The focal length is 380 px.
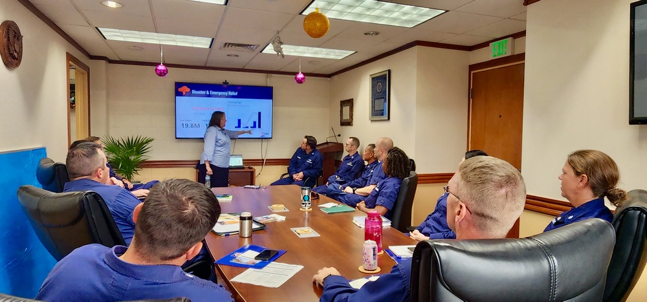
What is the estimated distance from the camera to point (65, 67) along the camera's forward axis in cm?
444

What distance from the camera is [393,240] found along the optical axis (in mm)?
2166

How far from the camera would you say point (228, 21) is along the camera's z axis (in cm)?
386

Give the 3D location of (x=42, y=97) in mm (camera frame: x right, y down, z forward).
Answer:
(-2723, -520, 3699)

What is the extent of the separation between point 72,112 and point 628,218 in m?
8.70

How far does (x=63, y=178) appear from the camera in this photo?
265cm

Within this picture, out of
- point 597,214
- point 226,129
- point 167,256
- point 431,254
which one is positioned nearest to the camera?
point 431,254

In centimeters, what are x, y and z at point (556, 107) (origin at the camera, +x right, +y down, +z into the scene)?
(188, -36, 308)

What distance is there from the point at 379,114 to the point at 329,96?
2144mm

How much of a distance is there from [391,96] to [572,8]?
2.59 meters

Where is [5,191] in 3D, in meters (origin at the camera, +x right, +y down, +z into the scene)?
(-2.29, 0.29, 2.75)

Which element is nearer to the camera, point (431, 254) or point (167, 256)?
point (431, 254)

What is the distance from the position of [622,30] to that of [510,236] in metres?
2.18

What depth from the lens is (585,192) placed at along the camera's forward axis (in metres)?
2.03

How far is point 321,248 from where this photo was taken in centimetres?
203

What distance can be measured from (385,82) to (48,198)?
4364mm

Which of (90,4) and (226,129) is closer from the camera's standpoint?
(90,4)

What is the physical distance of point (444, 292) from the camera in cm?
75

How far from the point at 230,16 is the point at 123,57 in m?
3.15

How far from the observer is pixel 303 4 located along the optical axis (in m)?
3.35

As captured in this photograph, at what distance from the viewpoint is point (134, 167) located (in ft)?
19.8

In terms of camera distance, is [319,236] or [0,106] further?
[0,106]

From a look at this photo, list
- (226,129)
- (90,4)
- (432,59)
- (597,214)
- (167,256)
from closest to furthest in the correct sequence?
1. (167,256)
2. (597,214)
3. (90,4)
4. (432,59)
5. (226,129)
